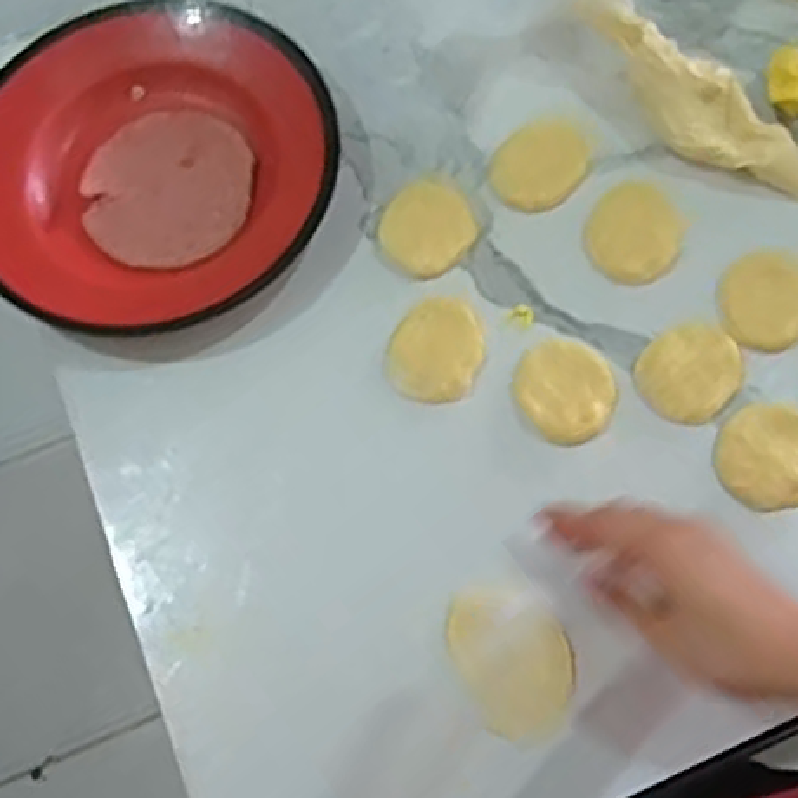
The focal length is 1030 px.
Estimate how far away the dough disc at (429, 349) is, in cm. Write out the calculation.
Edge pixels: (436, 296), (436, 403)
Real size ≈ 5.8 cm
Size in pixels = 403 - 296 = 107 px
Depth = focal length × real size / size in pixels = 1030 × 5.8 / 107 = 55.8 cm
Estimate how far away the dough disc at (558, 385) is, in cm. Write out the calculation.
Edge pixels: (564, 338), (564, 446)
Real size ≈ 5.8 cm
Size in pixels = 446 - 338 = 108 px
Depth = focal length × real size / size in pixels = 1030 × 5.8 / 108 = 55.3 cm
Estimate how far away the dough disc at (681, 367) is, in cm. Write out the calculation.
Edge pixels: (633, 373), (744, 373)
Real size ≈ 6.0 cm
Size in pixels = 744 - 633 = 111 px
Depth = focal length × real size / size in pixels = 1030 × 6.0 / 111 = 55.7 cm
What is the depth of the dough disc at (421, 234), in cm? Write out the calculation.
Edge pixels: (462, 191), (391, 263)
Real size ≈ 5.7 cm
Size in pixels = √((462 - 391)² + (263 - 191)²) = 101 px
Depth = focal length × real size / size in pixels = 1030 × 5.7 / 101 = 58.1 cm
